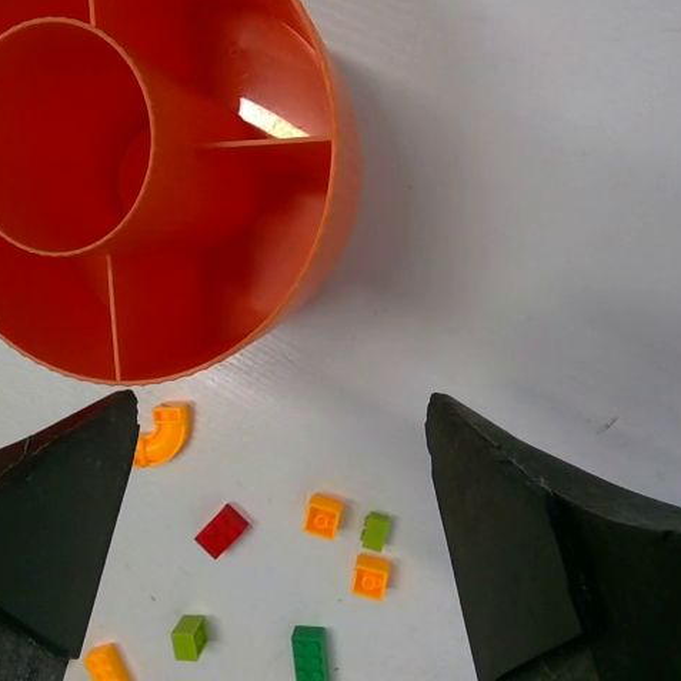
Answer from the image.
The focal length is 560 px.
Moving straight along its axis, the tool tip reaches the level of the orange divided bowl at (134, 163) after 116 millimetres.
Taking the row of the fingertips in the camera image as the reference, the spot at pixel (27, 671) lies below it.
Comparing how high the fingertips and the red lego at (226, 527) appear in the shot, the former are higher.
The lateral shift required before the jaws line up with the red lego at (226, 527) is 32 millimetres left.
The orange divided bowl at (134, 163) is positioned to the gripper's left.
